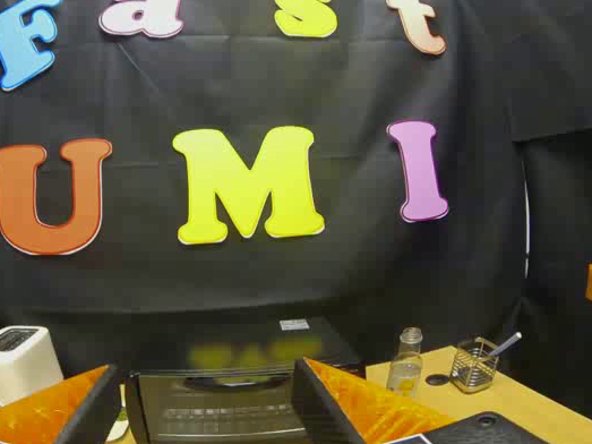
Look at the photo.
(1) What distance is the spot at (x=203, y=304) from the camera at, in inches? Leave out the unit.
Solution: 28.2
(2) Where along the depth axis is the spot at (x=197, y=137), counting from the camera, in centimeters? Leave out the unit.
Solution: 73.8
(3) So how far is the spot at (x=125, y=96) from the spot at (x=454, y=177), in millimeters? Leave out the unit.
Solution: 852
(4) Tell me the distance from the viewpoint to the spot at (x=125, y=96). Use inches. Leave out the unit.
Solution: 27.5
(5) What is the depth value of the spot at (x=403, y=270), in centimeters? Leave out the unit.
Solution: 85.2
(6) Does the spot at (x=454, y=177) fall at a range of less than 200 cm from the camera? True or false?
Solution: true
